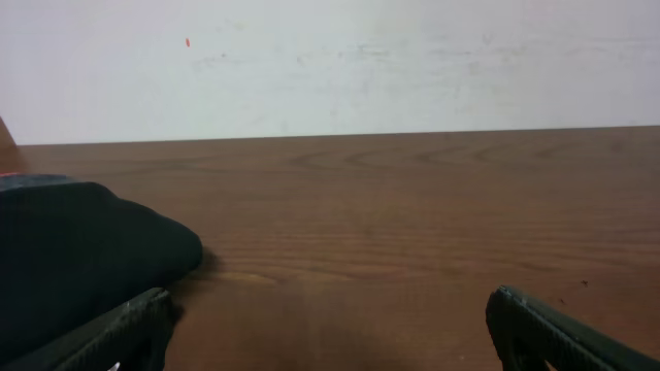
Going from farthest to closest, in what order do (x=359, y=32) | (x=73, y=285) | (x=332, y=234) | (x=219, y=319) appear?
(x=359, y=32) → (x=332, y=234) → (x=219, y=319) → (x=73, y=285)

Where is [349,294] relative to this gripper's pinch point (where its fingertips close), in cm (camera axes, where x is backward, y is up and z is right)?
(-20.8, -6.4, 1.6)

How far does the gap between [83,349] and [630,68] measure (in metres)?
0.793

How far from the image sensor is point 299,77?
1.839 feet

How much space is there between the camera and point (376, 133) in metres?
0.614

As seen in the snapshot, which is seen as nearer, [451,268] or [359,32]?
[451,268]

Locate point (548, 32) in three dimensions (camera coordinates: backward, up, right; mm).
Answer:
(-538, 250, 350)

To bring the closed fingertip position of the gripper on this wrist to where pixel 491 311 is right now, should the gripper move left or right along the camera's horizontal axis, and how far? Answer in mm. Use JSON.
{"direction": "right", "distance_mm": 47}

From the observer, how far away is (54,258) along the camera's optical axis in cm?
20.9

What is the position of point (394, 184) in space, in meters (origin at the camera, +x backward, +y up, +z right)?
(-0.465, 0.002, 0.086)

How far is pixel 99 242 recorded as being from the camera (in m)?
0.235

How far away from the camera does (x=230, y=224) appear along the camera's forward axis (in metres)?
0.394

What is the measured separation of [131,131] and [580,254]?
0.687 metres

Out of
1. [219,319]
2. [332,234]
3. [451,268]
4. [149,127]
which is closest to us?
[219,319]

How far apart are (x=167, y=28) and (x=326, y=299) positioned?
480 mm

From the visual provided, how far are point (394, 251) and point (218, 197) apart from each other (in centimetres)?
24.2

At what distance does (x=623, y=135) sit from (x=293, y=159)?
1.927 feet

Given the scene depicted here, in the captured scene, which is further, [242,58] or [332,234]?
[242,58]

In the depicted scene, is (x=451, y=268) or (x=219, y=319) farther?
(x=451, y=268)

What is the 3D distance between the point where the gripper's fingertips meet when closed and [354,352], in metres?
0.185

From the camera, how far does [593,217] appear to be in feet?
1.290

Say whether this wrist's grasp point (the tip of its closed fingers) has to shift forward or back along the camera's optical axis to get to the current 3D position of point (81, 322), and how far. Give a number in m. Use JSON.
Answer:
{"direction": "forward", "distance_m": 0.100}

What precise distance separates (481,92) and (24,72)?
0.764 m

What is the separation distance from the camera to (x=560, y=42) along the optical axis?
0.547m

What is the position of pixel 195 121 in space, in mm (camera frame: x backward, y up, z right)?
(-591, 115, -243)

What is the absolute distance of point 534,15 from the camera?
1.723 ft

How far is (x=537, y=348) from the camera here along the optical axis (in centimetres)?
7.5
